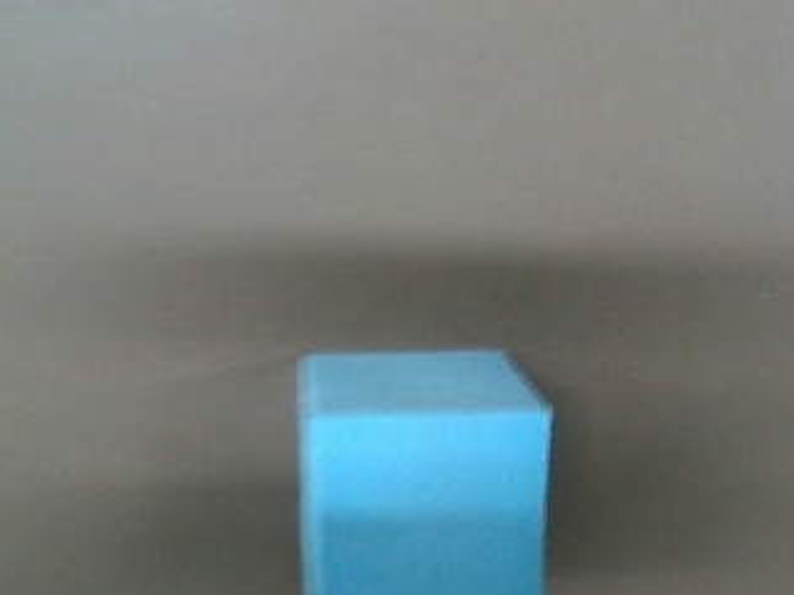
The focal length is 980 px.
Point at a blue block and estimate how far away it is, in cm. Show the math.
Pixel: (423, 443)
Edge pixels: (303, 496), (547, 491)
Apparent size = sqrt((547 - 303)**2 + (496 - 491)**2) = 244 px
Real size ~ 5.7 cm
Distance = focal length * real size / apparent size = 980 * 5.7 / 244 = 22.9 cm
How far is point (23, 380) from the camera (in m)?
0.280
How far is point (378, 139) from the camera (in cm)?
28.1
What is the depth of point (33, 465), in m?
0.286
